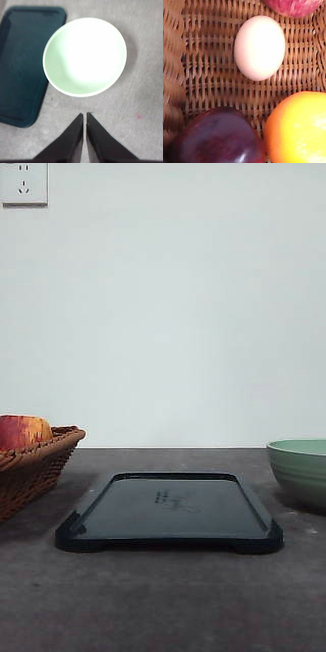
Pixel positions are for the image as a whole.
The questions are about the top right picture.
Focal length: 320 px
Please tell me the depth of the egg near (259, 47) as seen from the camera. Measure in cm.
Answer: 26 centimeters
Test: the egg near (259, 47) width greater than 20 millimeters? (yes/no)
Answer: yes
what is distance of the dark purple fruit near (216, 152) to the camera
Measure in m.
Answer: 0.21 meters
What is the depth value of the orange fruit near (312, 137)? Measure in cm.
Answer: 24 centimeters
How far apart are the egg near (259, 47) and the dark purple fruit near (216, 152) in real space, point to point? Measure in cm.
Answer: 10 centimeters
